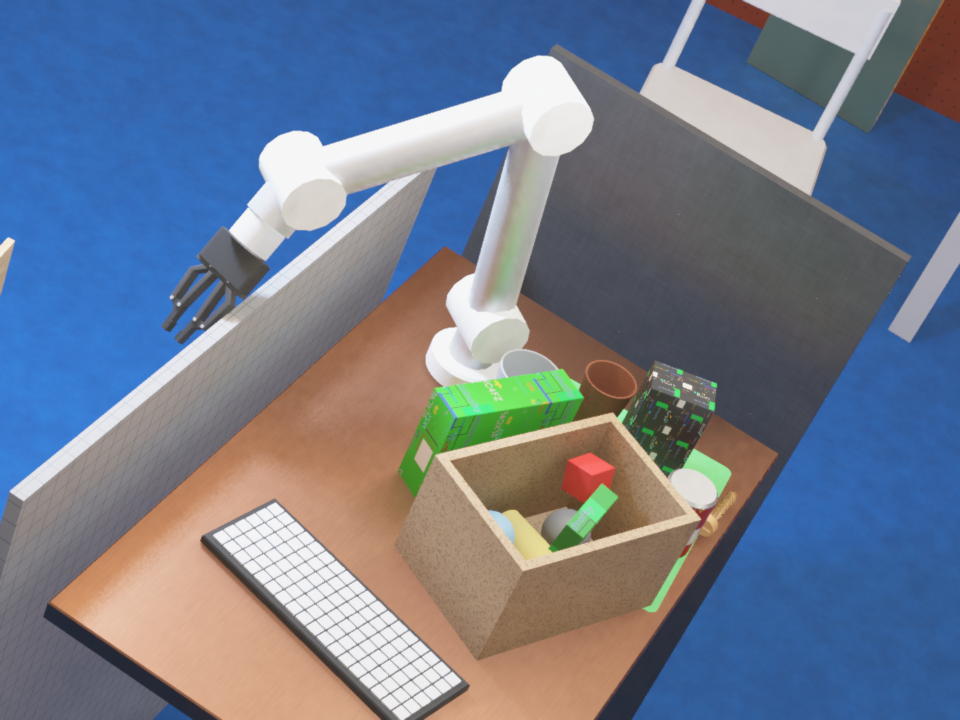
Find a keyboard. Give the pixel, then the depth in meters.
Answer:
(335, 614), 2.649 meters

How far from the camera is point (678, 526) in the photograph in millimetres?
2750

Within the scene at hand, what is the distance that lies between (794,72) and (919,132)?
1.356ft

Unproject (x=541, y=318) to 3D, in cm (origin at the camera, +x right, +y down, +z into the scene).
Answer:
(9.3, -6.3, 326.6)

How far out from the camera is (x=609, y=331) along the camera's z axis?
135.93 inches

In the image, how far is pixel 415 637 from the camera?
104.95 inches

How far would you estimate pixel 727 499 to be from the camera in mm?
3062

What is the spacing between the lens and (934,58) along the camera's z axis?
20.204 feet

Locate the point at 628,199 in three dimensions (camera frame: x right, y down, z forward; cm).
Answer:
(22.9, -24.7, 332.3)

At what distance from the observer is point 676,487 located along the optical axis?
9.519ft

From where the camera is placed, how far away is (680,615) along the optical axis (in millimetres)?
3656

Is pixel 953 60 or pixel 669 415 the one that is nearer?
pixel 669 415

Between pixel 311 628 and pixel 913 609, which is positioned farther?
pixel 913 609

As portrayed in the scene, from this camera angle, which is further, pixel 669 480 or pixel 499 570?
pixel 669 480

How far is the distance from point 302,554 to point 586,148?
0.919 meters

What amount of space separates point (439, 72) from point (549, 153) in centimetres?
275.6

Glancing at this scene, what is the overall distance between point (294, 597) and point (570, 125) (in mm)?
693

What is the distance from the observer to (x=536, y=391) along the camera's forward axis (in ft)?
9.424
